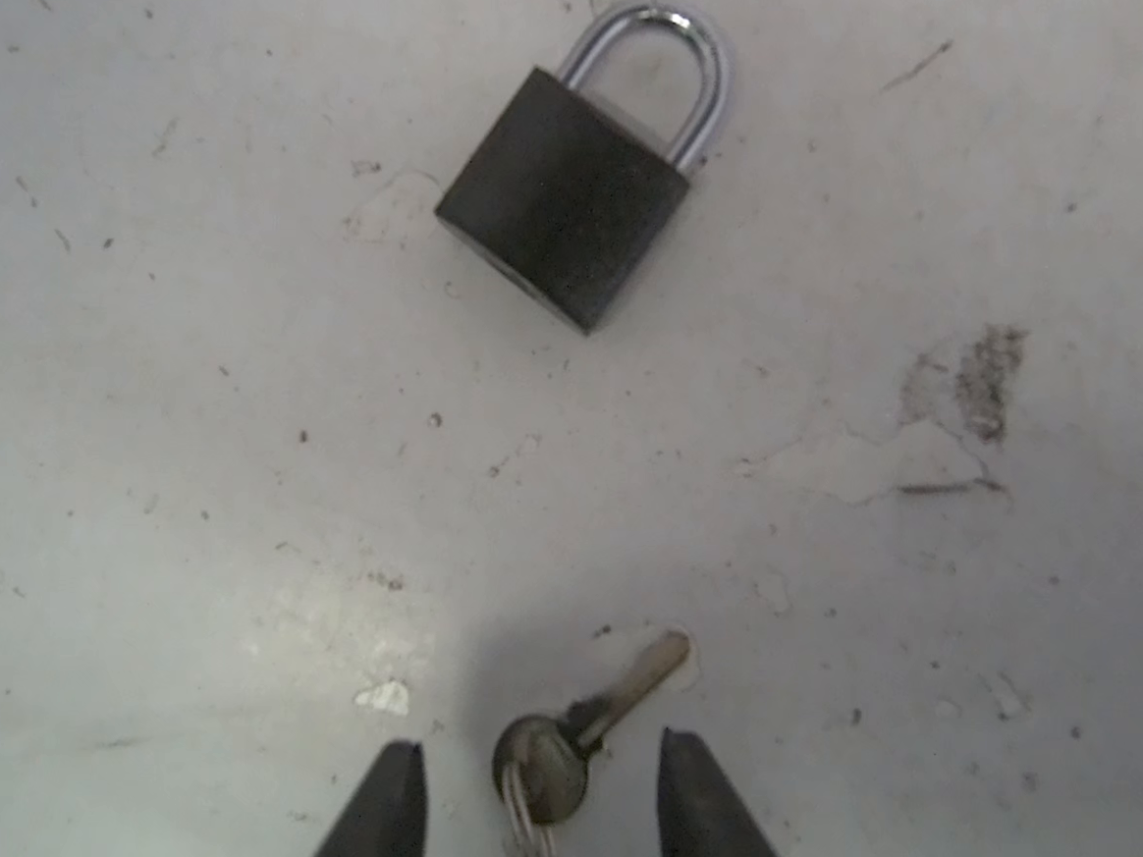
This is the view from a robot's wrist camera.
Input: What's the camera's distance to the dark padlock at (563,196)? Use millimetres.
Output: Somewhere near 104 mm.
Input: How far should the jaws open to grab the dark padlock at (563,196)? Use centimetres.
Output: Probably around 3.1 cm.
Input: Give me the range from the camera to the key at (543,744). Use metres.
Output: 0.111 m, roughly.
